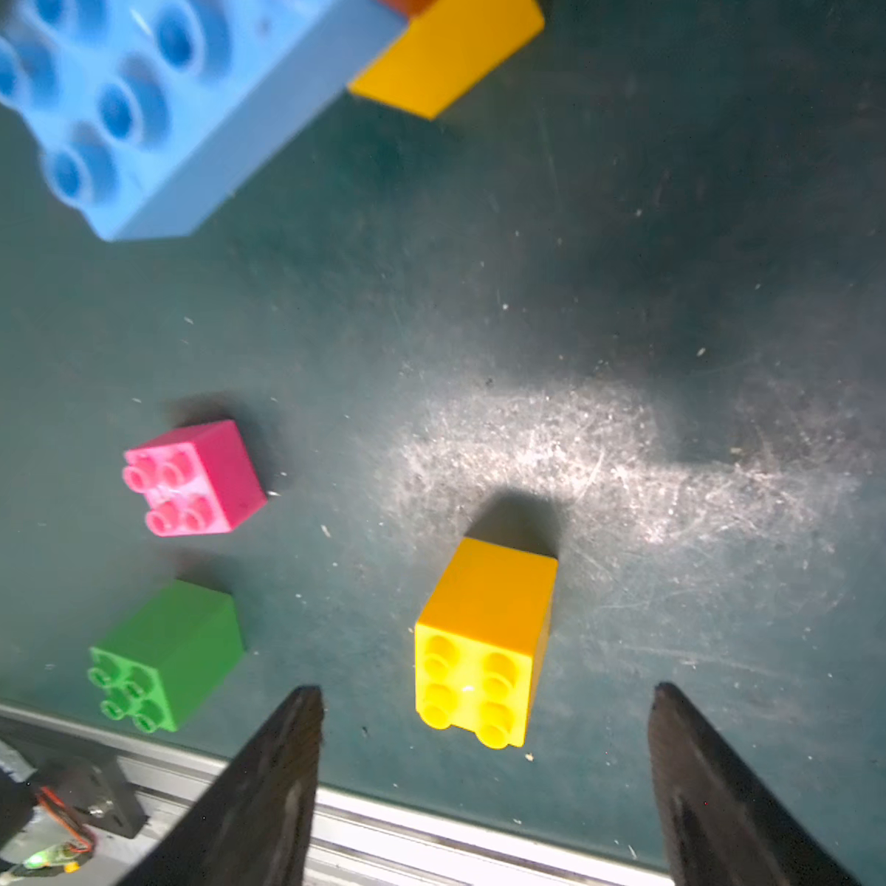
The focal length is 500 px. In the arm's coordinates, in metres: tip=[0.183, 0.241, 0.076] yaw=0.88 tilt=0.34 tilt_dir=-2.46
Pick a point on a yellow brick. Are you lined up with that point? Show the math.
Yellow brick: at (482, 625)
Spot straight below the gripper: (542, 528)
Offset right in the picture ≈ -0.009 m
Offset up in the picture ≈ -0.010 m
Picture right, in the arm's axes = (cos(yaw), sin(yaw)) = (cos(0.88), sin(0.88)) = (0.637, 0.771)
Picture up, in the arm's axes = (-sin(yaw), cos(yaw)) = (-0.771, 0.637)
Move = offset right × picture right + offset up × picture up = -0.009 × (0.637, 0.771) + (-0.010) × (-0.771, 0.637) = (0.002, -0.013) m
Goal = tip + move = (0.183, 0.241) + (0.002, -0.013) = (0.185, 0.228) m
Distance to move = √(0.002² + (-0.013)²) = 0.013 m
Lined up (within 0.02 m)? 0.013 < 0.02, so yes
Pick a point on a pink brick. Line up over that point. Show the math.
Pink brick: at (191, 472)
Spot straight below the gripper: (542, 528)
Offset right in the picture ≈ -0.112 m
Offset up in the picture ≈ 0.010 m
Picture right, in the arm's axes = (cos(yaw), sin(yaw)) = (cos(0.88), sin(0.88)) = (0.637, 0.771)
Picture up, in the arm's axes = (-sin(yaw), cos(yaw)) = (-0.771, 0.637)
Move = offset right × picture right + offset up × picture up = -0.112 × (0.637, 0.771) + 0.010 × (-0.771, 0.637) = (-0.079, -0.080) m
Goal = tip + move = (0.183, 0.241) + (-0.079, -0.080) = (0.104, 0.161) m
Distance to move = √((-0.079)² + (-0.080)²) = 0.112 m
Lined up before moving (within 0.02 m)? 0.112 ≥ 0.02, so no
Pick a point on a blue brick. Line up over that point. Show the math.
Blue brick: at (162, 94)
Spot straight below the gripper: (542, 528)
Offset right in the picture ≈ -0.055 m
Offset up in the picture ≈ 0.099 m
Picture right, in the arm's axes = (cos(yaw), sin(yaw)) = (cos(0.88), sin(0.88)) = (0.637, 0.771)
Picture up, in the arm's axes = (-sin(yaw), cos(yaw)) = (-0.771, 0.637)
Move = offset right × picture right + offset up × picture up = -0.055 × (0.637, 0.771) + 0.099 × (-0.771, 0.637) = (-0.111, 0.021) m
Goal = tip + move = (0.183, 0.241) + (-0.111, 0.021) = (0.072, 0.262) m
Distance to move = √((-0.111)² + 0.021²) = 0.113 m
Lined up before moving (within 0.02 m)? 0.113 ≥ 0.02, so no
